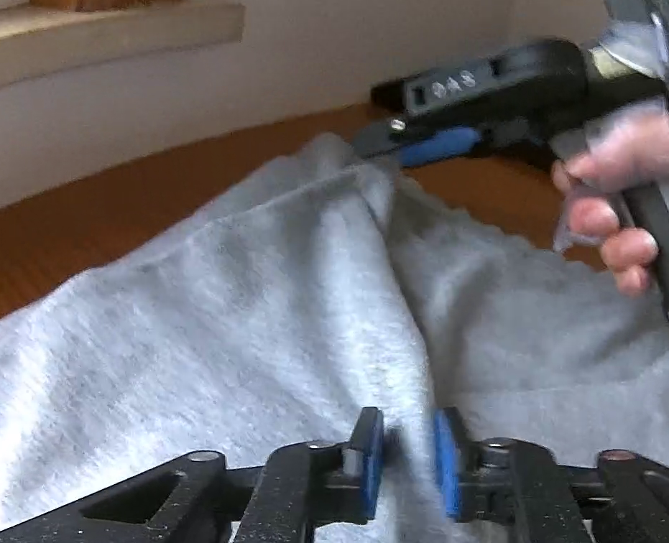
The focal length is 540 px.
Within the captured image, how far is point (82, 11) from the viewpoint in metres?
0.276

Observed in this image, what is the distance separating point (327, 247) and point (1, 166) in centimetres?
21.8

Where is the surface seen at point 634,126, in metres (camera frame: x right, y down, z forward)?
(0.130, -0.066, 0.205)

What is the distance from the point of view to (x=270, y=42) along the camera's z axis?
1.353 feet

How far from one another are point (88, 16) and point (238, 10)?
0.361 ft

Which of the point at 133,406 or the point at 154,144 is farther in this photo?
the point at 154,144

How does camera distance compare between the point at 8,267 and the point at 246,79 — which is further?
the point at 246,79

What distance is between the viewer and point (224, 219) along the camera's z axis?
26.6 centimetres

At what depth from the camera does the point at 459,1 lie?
1.955 ft

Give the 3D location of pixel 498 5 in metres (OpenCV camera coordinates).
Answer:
(0.220, -0.381, 0.668)

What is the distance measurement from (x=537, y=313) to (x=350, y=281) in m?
0.108

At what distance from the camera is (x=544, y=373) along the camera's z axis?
0.728 feet

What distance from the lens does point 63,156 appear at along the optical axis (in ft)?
1.053

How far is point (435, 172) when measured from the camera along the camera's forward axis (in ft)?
1.365

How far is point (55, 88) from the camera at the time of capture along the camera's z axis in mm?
293

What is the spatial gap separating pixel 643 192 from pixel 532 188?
21.1cm

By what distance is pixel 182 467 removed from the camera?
94 millimetres

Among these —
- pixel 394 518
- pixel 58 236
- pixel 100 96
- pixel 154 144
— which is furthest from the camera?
pixel 154 144

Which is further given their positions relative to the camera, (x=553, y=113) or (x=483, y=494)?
(x=553, y=113)

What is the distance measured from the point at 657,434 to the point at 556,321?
0.091 metres

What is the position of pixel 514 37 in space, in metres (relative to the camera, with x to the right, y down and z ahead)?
(0.266, -0.363, 0.734)

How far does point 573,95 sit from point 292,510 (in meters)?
0.217

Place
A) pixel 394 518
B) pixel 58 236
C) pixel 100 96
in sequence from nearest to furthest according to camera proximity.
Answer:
pixel 394 518, pixel 58 236, pixel 100 96
